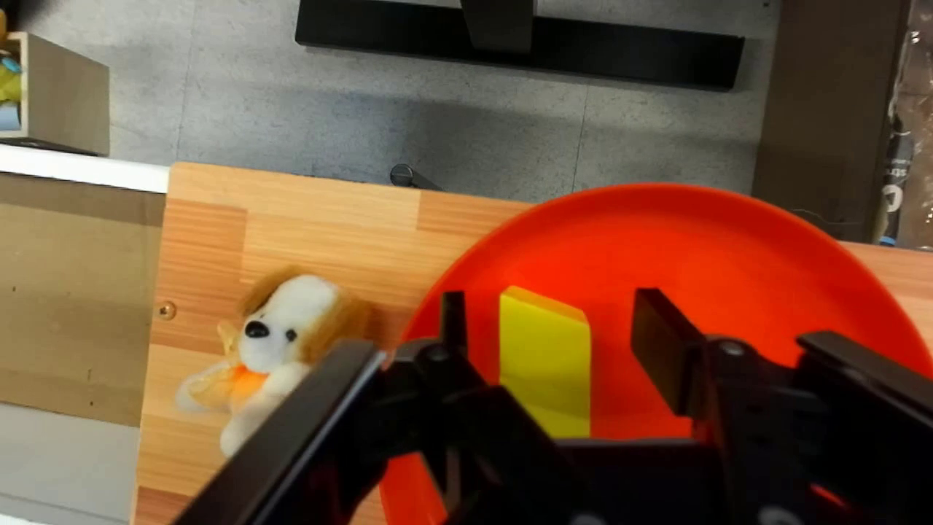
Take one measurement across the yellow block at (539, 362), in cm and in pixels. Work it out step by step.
True span ~ 3.0 cm
Edge pixels: (499, 362), (590, 362)
Apparent span = 590 - 499 = 91 px
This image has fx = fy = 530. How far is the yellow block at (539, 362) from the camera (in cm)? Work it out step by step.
Distance = focal length * true span / apparent span = 530 * 3.0 / 91 = 17.5 cm
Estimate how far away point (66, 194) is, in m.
0.319
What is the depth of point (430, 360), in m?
0.121
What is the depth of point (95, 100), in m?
0.811
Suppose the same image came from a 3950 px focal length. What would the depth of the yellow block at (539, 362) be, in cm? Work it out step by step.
Distance = focal length * true span / apparent span = 3950 * 3.0 / 91 = 130.2 cm
